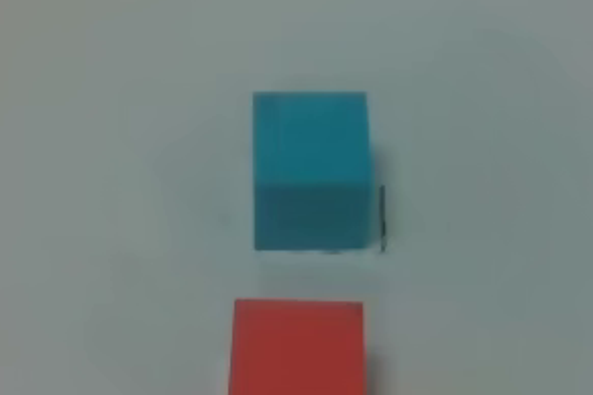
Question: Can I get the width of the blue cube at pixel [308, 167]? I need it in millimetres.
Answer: Best guess: 41 mm.

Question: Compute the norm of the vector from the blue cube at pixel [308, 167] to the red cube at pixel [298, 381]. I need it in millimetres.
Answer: About 82 mm apart.

